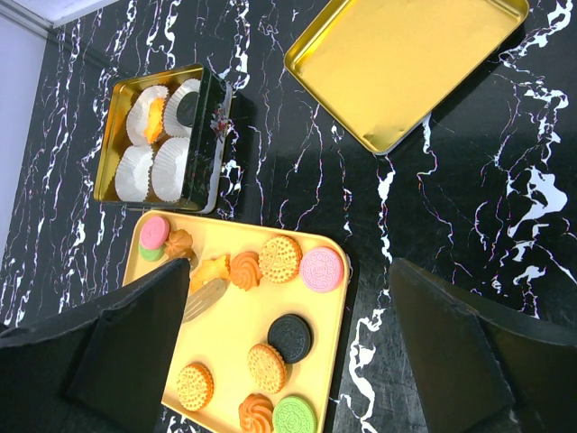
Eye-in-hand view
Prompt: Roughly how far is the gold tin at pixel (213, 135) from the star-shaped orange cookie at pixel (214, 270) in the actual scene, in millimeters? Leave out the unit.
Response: 157

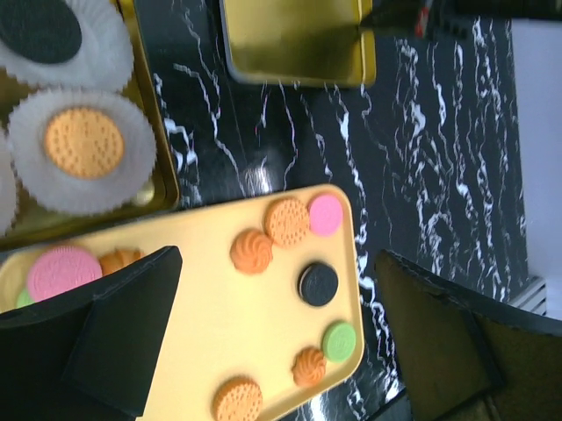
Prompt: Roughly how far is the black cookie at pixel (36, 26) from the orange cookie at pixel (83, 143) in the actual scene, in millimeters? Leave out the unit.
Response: 75

